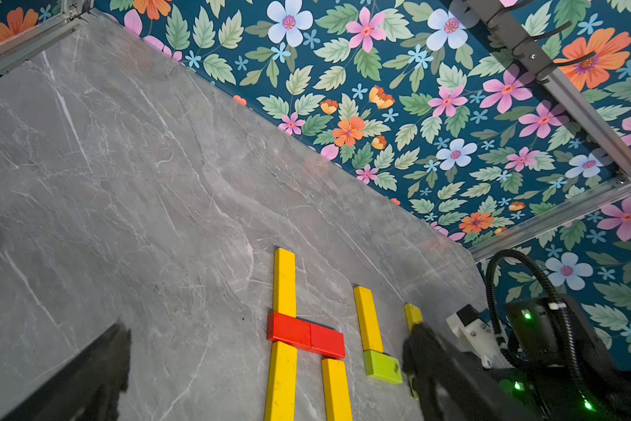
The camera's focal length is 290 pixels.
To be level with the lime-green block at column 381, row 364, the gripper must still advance 19.5 cm.
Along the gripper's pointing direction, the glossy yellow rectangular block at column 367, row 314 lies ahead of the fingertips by 25.1 cm.
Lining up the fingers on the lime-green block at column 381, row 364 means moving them 15.4 cm to the right and 33.2 cm down.
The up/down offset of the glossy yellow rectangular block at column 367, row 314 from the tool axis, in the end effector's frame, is 30.4 cm down.
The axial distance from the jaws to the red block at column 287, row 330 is 17.9 cm.
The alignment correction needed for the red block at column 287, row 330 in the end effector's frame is 1.4 cm to the right and 24.0 cm down.
